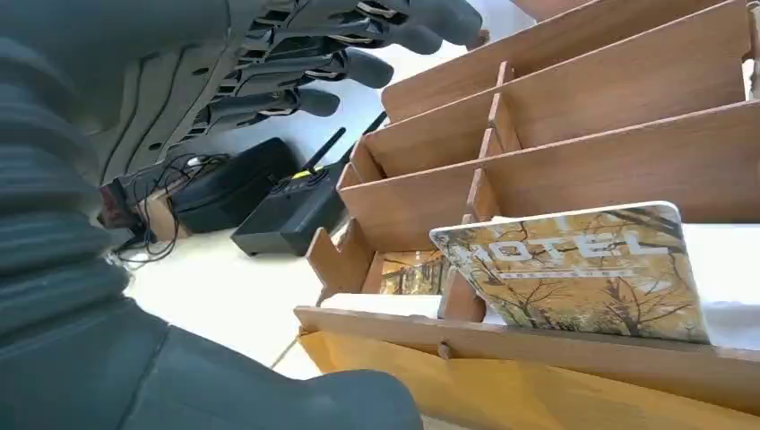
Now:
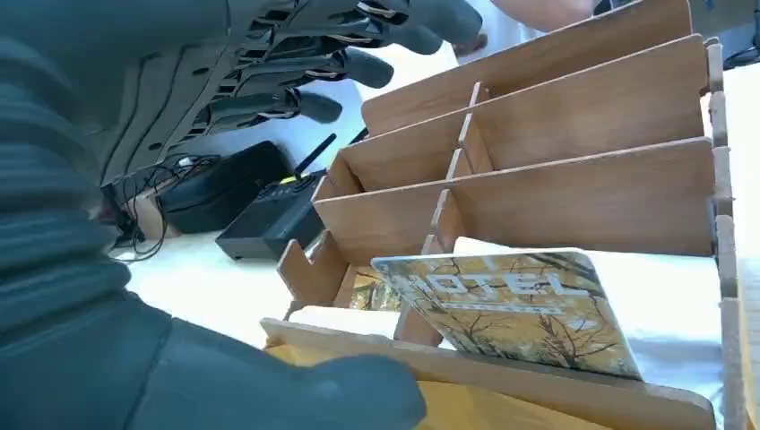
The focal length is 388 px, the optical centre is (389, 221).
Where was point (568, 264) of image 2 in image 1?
[651, 219]
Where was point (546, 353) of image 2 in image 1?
[606, 321]
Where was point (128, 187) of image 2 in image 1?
[139, 189]
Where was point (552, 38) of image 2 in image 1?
[582, 12]
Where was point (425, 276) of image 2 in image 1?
[487, 244]
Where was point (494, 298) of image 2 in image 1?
[560, 264]
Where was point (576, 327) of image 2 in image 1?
[647, 289]
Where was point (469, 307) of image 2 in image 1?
[530, 276]
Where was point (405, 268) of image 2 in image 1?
[467, 237]
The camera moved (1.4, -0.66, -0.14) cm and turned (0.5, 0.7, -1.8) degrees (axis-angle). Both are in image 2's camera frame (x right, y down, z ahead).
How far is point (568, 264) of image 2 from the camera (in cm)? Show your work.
In image 1: (651, 219)
Lens distortion: small
With the camera's turn undone = (651, 219) rotated by (-0.5, -0.7, 1.8) degrees = (644, 230)
Parallax in x = 644 − 568 = 76 px
Pixels from centre = 644 − 389 = 255 px
Depth = (focal length × move right − pixels from centre × move ahead) / parallax = (388 × 1.4 − 255 × (-0.14)) / 76 = (543.2 − (-35.7)) / 76 = 578.9 / 76 = 7.6 cm
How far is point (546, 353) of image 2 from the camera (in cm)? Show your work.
In image 1: (606, 321)
Lens distortion: small
With the camera's turn undone = (606, 321) rotated by (-0.5, -0.7, 1.8) degrees = (597, 331)
Parallax in x = 597 − 546 = 51 px
Pixels from centre = 597 − 389 = 208 px
Depth = (focal length × move right − pixels from centre × move ahead) / parallax = (388 × 1.4 − 208 × (-0.14)) / 51 = (543.2 − (-29.12)) / 51 = 572.32 / 51 = 11.2 cm
